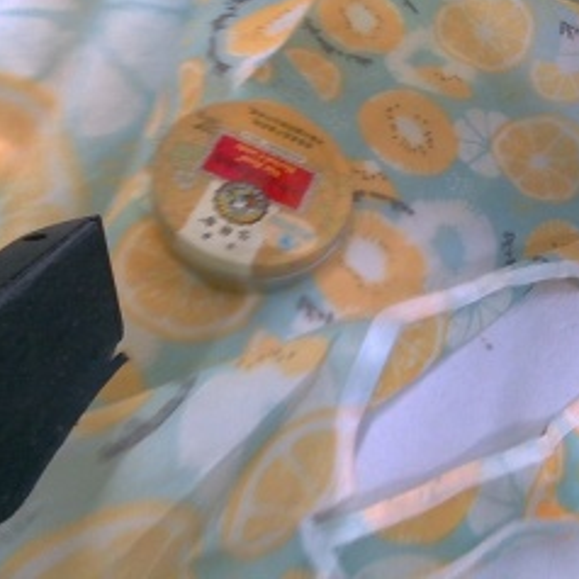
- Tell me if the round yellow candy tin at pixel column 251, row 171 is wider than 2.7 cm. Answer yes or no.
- Yes
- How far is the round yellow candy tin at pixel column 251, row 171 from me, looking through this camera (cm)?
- 18.6 cm from the camera.
